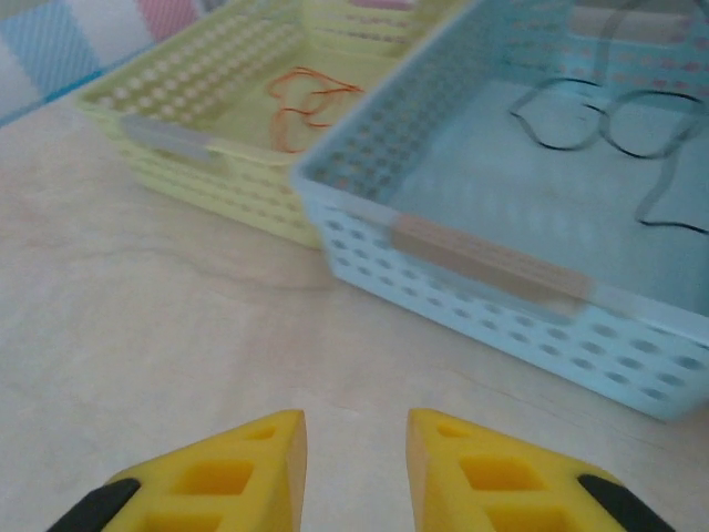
The approach-axis offset between the TCP and the yellow basket at 188,111 is 34.4 cm.
The horizontal offset in the image from the tool tip to the yellow basket at 188,111 is 14.8 cm to the left.
The light blue basket at 451,246 sits 9.8 cm from the gripper's fingertips.
Relative to where the jaws point in the wrist view, the yellow basket at 188,111 is 2.6 cm up.
